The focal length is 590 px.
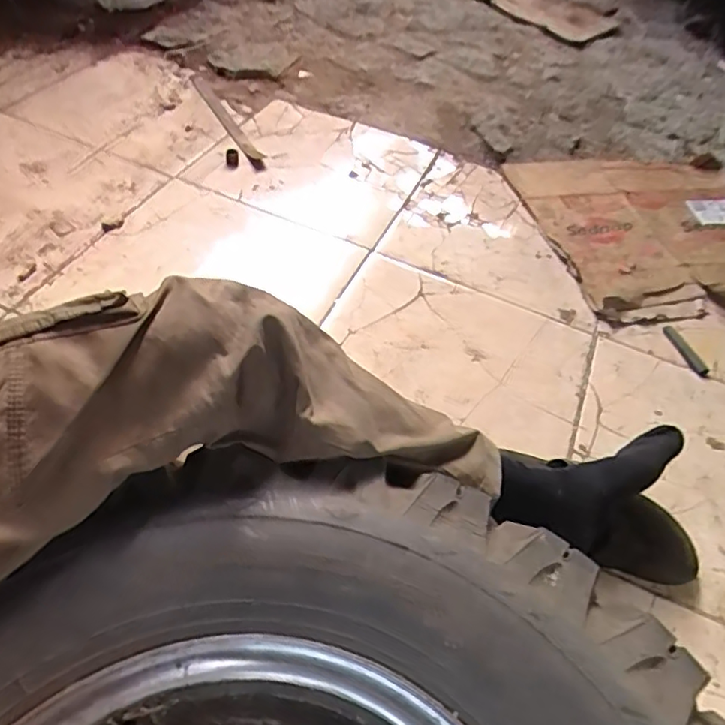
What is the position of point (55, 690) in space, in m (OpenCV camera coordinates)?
(-0.208, 0.222, 0.400)

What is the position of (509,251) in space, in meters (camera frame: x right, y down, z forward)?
(0.252, -0.190, 1.005)

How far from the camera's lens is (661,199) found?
3.343 feet

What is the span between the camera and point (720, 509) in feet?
2.411

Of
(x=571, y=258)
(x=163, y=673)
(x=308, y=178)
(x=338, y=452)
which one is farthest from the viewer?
(x=308, y=178)

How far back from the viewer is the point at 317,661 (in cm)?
43.6

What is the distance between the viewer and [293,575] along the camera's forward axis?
449 millimetres

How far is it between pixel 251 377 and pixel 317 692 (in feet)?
0.802

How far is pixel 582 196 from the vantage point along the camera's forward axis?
102.0cm

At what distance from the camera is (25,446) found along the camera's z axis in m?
0.409

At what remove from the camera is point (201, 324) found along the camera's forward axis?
18.32 inches

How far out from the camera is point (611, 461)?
2.151 feet

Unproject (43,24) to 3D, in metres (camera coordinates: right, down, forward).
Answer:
(-0.629, -0.666, 1.161)

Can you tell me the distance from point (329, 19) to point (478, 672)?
141.3cm

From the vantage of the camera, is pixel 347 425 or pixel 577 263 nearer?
pixel 347 425

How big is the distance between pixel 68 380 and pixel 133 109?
0.868 meters

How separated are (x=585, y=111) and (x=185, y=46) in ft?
2.734

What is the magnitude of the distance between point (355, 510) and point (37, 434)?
0.241 m

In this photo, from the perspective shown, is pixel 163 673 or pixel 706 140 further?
pixel 706 140

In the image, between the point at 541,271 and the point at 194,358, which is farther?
the point at 541,271

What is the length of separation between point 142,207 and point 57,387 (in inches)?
24.65

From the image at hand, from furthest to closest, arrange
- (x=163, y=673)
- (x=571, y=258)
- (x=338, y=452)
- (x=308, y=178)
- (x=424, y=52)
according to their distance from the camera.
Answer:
(x=424, y=52) → (x=308, y=178) → (x=571, y=258) → (x=338, y=452) → (x=163, y=673)

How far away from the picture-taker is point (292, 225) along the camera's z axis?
99.4cm
